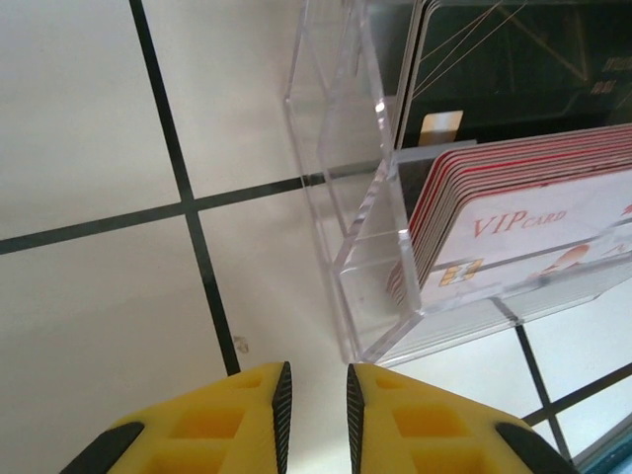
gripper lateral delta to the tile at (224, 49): Left by 3 centimetres
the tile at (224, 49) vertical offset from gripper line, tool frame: Up by 7 centimetres
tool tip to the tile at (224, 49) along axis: 8 centimetres
